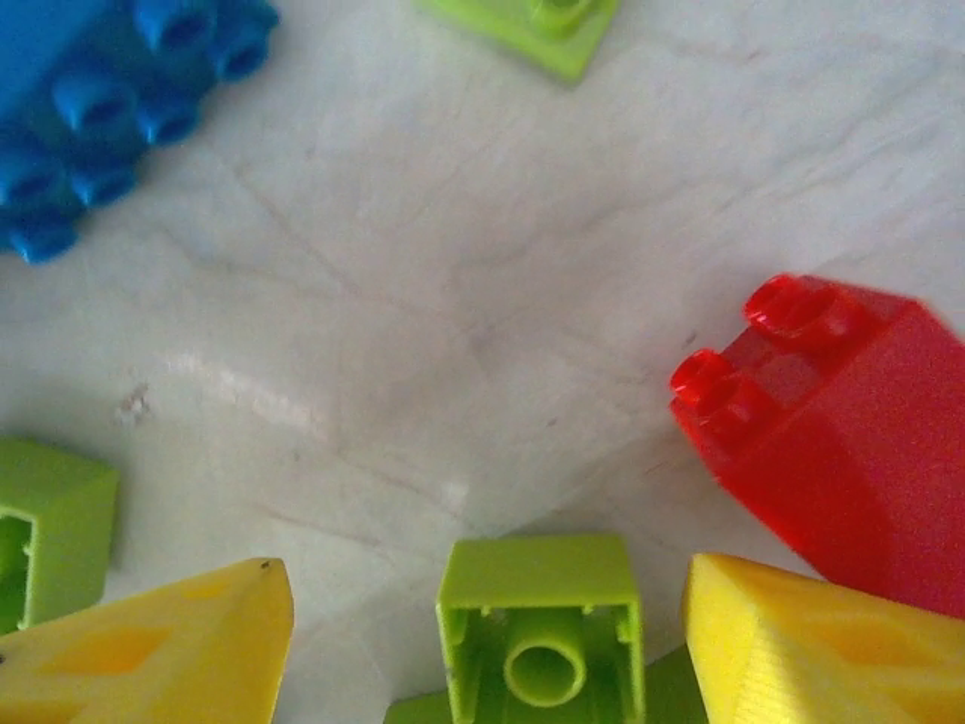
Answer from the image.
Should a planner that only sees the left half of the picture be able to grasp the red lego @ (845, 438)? no
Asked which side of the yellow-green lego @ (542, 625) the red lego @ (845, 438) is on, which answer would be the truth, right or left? right
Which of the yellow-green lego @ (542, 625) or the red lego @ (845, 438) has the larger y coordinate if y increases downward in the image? the yellow-green lego
